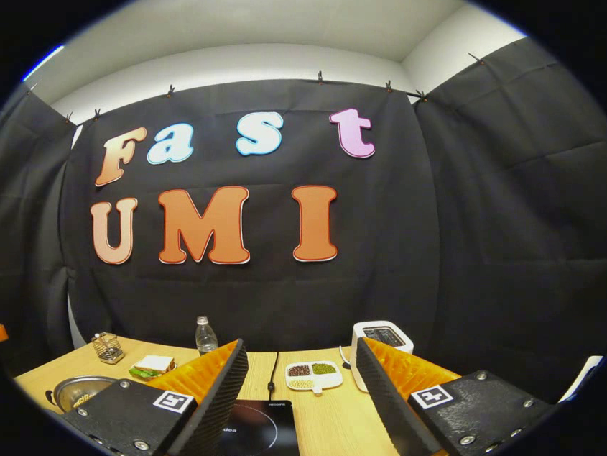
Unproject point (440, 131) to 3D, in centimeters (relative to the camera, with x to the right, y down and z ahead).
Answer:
(66.0, -53.7, 87.0)

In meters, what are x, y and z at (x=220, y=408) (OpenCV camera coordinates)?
(-0.037, 0.091, 0.066)

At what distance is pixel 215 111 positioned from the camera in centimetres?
86.3

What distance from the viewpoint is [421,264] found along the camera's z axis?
87.2 centimetres

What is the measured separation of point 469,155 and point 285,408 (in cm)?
114.6

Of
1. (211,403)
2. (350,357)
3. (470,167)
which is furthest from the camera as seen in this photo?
(470,167)

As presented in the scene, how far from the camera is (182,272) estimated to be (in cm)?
77.0

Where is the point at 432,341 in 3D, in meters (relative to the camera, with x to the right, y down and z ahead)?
(0.597, 0.567, 0.801)

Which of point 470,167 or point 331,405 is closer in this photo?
point 331,405

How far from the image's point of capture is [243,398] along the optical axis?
41.2 centimetres

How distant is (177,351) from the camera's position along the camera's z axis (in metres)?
0.669

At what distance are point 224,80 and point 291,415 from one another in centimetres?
154.1

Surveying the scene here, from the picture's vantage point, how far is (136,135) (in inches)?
32.08

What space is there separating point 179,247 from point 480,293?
1.164 metres

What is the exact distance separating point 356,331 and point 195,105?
1.213m

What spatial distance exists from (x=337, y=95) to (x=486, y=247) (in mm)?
1002

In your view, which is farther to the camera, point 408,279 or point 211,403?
point 408,279

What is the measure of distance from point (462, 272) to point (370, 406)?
2.248 ft

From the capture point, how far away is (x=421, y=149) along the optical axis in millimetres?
938

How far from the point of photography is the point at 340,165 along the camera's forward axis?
35.21 inches

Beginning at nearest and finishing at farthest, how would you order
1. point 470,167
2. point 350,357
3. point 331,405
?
1. point 331,405
2. point 350,357
3. point 470,167

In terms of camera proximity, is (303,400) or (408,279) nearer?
(303,400)

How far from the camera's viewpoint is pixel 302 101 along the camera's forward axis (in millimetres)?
912
